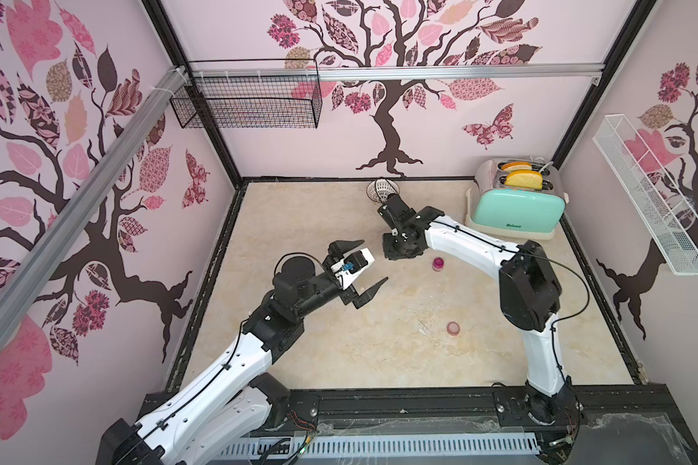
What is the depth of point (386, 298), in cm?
93.5
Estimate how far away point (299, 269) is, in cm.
56.2
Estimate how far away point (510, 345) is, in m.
0.850
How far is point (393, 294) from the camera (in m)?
0.940
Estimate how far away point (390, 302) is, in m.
0.928
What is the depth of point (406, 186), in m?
1.230
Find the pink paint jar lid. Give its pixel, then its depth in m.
(453, 328), 0.876 m
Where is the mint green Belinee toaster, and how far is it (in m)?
(522, 197), 0.953 m
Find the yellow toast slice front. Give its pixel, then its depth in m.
(525, 179), 0.955 m
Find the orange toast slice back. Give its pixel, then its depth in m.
(512, 165), 0.978 m
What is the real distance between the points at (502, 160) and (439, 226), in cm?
49.6
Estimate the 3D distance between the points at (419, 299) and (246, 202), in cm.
70.4
